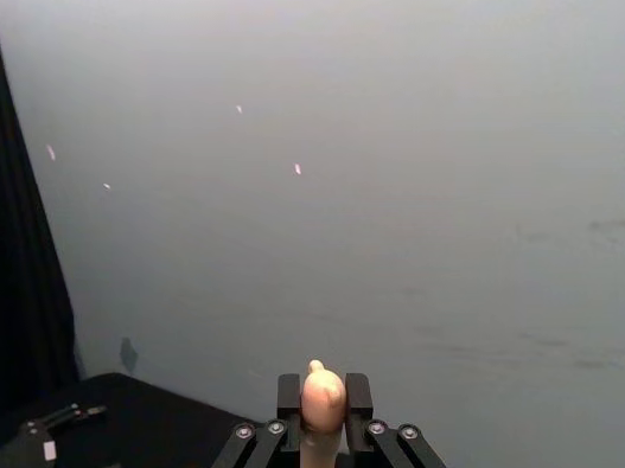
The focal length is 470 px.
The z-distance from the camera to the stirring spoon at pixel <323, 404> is 0.148 m.
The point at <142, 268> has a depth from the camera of 0.784 m.
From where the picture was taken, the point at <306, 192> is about 0.542 m away.
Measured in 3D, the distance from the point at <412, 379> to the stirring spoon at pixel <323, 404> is 0.391 m.
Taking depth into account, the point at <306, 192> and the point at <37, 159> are 0.692 m apart.
